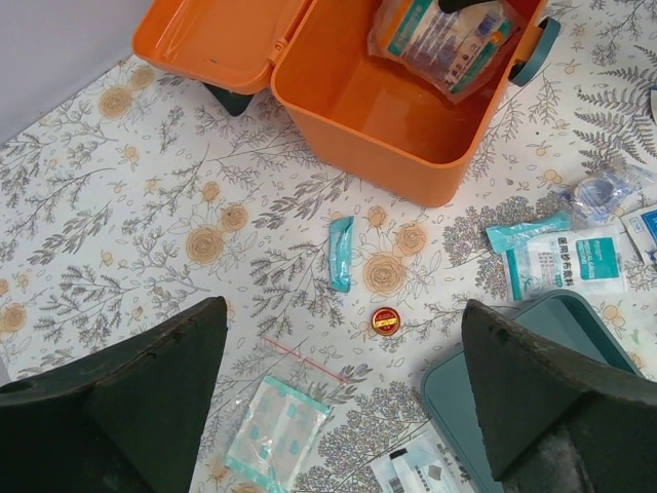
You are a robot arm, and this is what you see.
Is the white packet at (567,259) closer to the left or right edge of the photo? right
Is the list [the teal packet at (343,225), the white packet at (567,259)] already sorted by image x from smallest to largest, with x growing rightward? yes
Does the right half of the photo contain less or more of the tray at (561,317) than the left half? more
